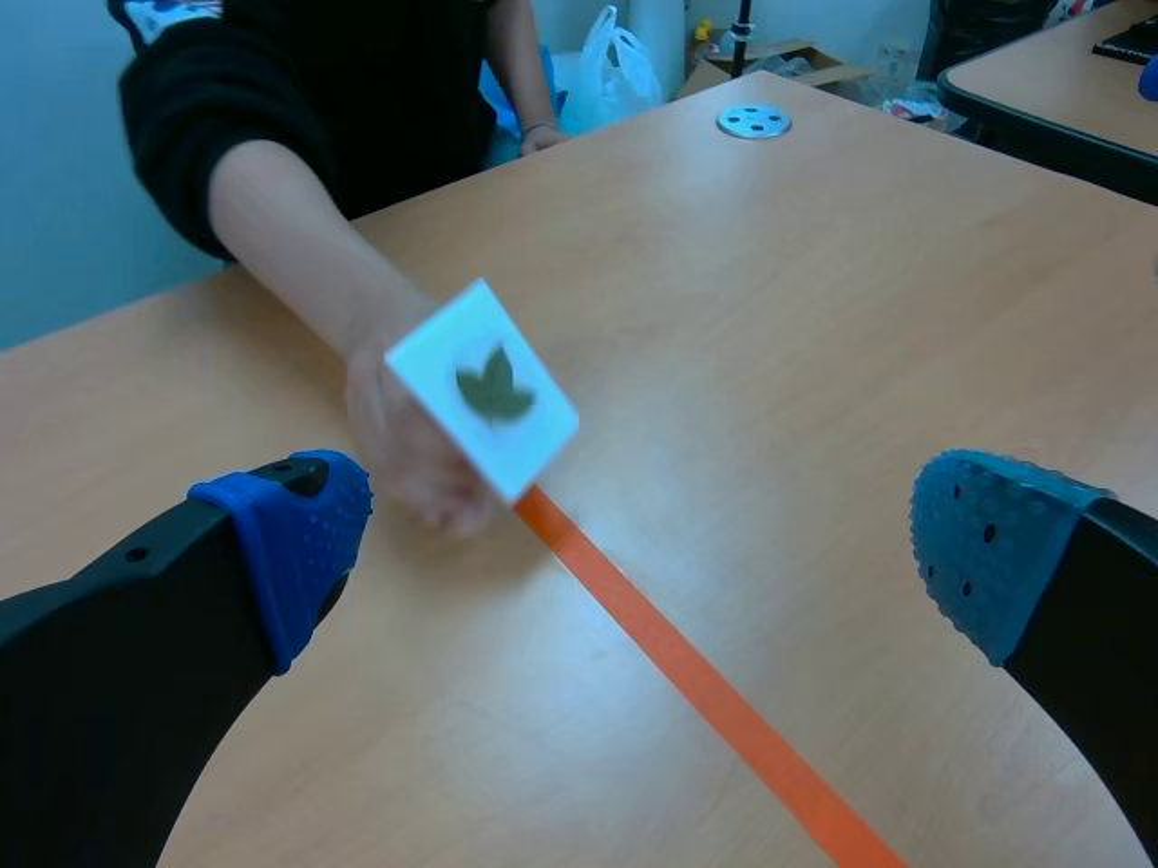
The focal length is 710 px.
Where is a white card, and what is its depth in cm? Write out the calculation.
Pixel: (467, 362)
Endpoints: (430, 317), (551, 458)
Apparent span = sqrt((551 - 430)**2 + (458 - 317)**2) = 186 px
Physical span ~ 9.3 cm
Depth = focal length * physical span / apparent span = 710 * 9.3 / 186 = 35.5 cm
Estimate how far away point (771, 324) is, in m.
0.505
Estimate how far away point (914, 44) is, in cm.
247.3
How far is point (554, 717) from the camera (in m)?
0.317
